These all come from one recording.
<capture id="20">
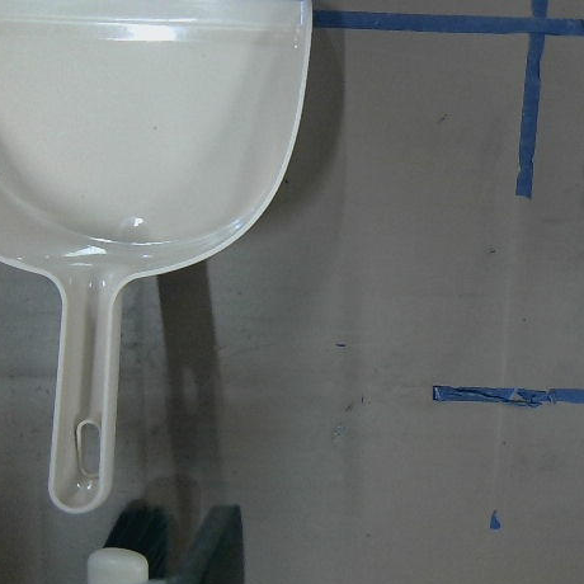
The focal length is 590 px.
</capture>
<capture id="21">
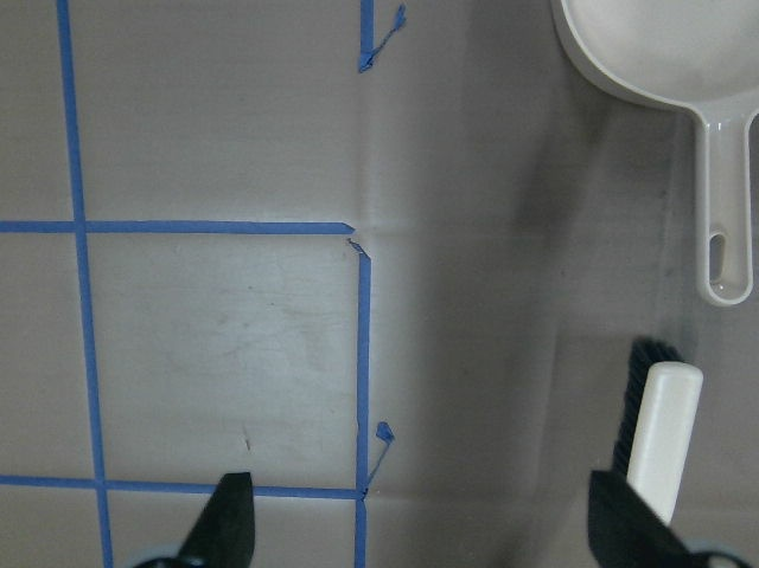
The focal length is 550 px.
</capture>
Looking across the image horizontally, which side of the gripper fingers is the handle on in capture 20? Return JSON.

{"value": "left"}

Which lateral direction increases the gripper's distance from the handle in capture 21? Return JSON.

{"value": "left"}

